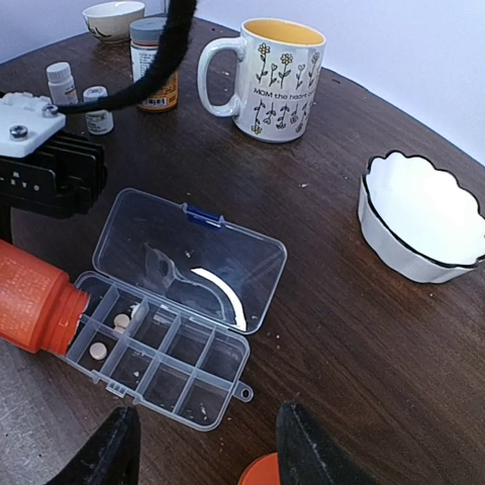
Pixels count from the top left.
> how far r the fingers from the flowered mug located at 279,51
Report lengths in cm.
29.7 cm away.
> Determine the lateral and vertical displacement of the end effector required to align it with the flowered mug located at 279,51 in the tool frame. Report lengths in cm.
To line the gripper up with the flowered mug located at 279,51 in its own frame, it should move 6.7 cm to the right and 13.4 cm up.
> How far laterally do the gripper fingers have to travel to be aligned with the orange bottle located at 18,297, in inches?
For the orange bottle located at 18,297: 3.8 in to the left.
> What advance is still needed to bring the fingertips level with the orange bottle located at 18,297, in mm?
I'd say 72 mm.
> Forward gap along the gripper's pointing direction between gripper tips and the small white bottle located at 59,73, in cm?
Around 34.8 cm to go.
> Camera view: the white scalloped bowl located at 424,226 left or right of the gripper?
Pretty sure it's right.
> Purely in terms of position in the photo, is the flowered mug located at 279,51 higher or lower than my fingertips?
The flowered mug located at 279,51 is higher in the photo.
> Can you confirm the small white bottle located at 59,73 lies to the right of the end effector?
no
